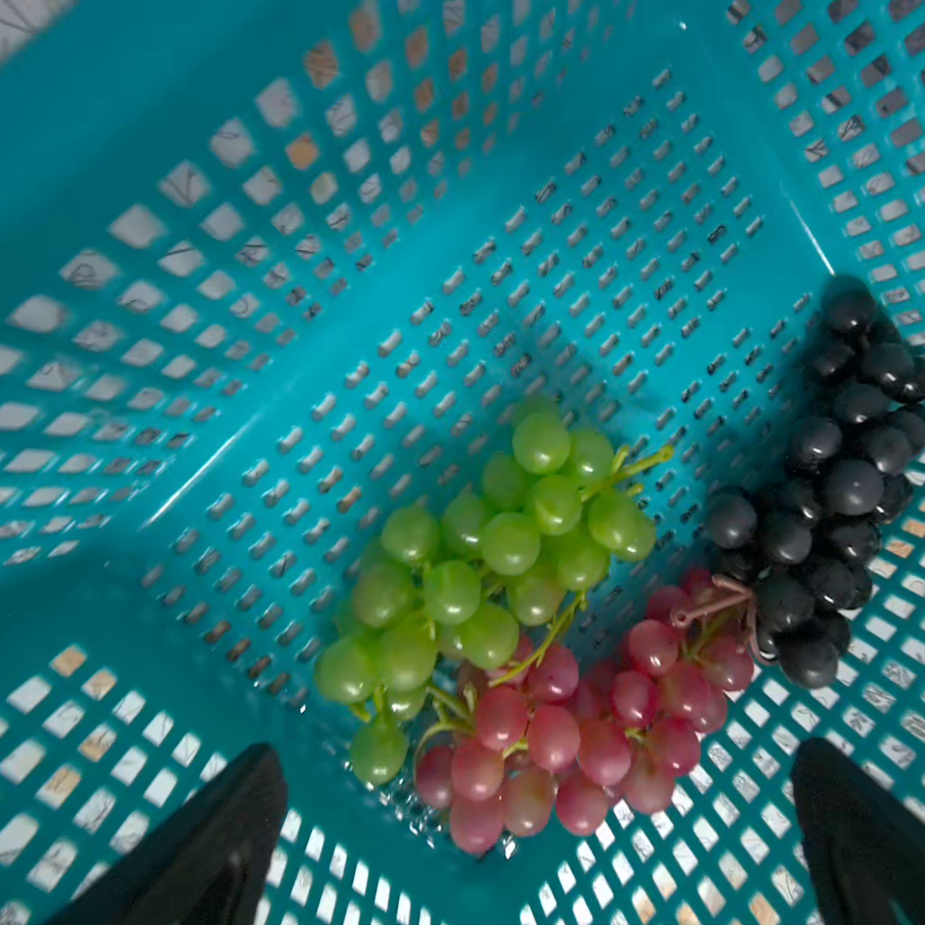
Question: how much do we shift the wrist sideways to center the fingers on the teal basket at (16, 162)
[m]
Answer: 0.071 m left.

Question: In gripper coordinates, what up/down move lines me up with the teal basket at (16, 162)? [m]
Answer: 0.090 m up.

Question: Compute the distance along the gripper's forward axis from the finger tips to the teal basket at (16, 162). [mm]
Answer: 20 mm.

